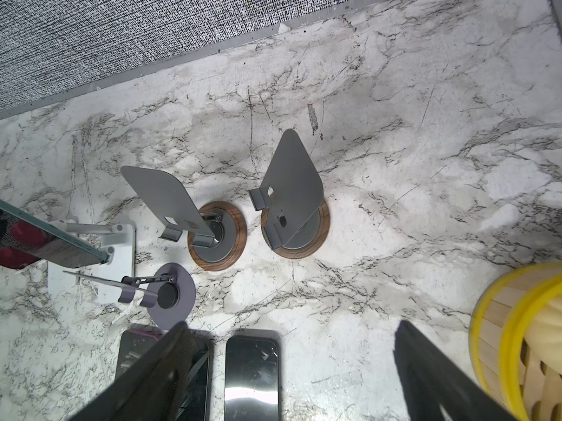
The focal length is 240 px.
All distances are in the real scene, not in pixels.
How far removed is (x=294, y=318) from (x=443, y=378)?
0.818ft

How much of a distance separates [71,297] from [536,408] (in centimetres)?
61.2

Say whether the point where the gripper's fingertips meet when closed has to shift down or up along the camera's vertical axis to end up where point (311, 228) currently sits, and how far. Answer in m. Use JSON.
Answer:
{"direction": "up", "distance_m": 0.027}

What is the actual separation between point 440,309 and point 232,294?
254mm

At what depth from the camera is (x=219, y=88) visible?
39.7 cm

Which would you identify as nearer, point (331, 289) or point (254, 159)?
point (331, 289)

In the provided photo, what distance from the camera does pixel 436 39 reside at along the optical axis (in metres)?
0.30

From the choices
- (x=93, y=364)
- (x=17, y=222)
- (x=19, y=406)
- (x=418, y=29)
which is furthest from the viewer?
(x=19, y=406)

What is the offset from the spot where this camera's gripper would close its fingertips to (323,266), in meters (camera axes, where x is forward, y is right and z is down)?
(0.201, 0.049, 0.018)

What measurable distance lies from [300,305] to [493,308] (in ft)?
0.65

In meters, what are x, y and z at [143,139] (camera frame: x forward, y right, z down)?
(0.433, -0.245, -0.119)

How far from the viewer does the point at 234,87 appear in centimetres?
38.8

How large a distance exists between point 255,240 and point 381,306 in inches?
6.95

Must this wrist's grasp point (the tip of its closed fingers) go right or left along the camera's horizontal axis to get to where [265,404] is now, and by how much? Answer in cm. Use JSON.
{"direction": "left", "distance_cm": 2.3}

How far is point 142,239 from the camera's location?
396 mm

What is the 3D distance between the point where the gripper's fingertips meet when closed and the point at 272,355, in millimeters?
227

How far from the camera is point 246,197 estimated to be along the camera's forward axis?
0.35 metres

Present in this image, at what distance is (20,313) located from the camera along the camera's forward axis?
453 millimetres

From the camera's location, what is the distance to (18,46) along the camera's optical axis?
0.46 meters

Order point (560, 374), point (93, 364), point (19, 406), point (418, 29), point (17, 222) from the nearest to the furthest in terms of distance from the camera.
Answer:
point (560, 374) < point (17, 222) < point (418, 29) < point (93, 364) < point (19, 406)

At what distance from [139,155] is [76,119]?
0.668ft

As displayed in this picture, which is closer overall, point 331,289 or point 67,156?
point 331,289

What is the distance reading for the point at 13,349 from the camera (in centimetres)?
44.2

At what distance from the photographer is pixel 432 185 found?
27.2cm

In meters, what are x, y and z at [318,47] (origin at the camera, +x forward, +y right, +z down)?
(0.350, 0.058, -0.232)

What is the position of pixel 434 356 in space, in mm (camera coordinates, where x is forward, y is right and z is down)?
(72, 48, 42)

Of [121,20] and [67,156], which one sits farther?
[67,156]
